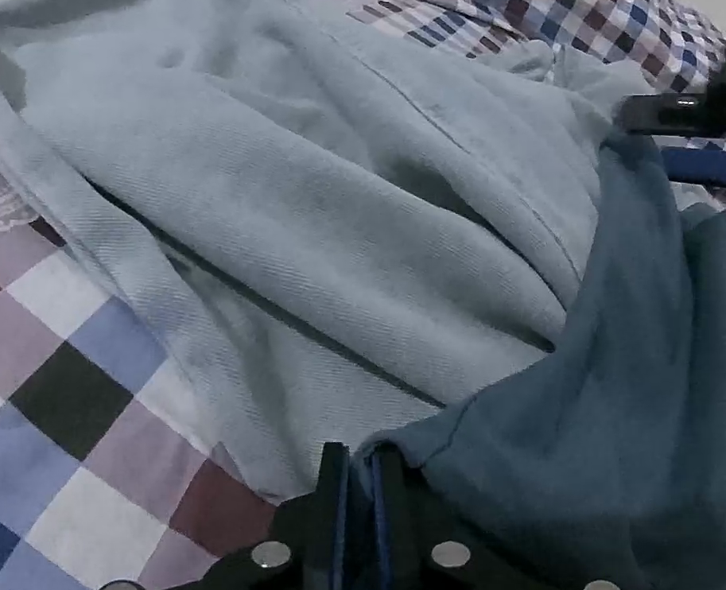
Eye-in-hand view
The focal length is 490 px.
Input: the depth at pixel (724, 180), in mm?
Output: About 200 mm from the camera.
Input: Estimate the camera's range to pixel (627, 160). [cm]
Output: Around 19.9 cm.
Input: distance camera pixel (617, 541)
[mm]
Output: Depth: 110 mm.
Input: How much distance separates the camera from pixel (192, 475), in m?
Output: Somewhere near 0.103 m.
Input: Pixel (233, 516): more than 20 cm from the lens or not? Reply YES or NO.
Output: NO
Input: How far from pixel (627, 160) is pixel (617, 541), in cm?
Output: About 16.7 cm, straight-line.
